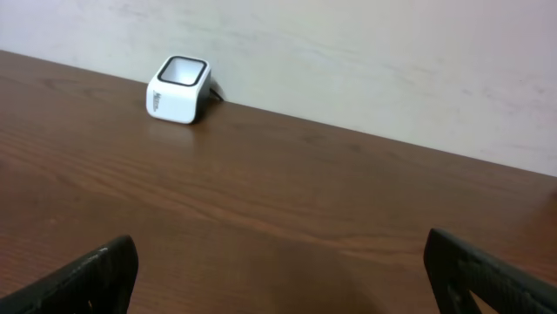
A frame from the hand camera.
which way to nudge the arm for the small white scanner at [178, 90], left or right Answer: Left.
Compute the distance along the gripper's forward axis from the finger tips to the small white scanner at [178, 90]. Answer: ~16.1 in.
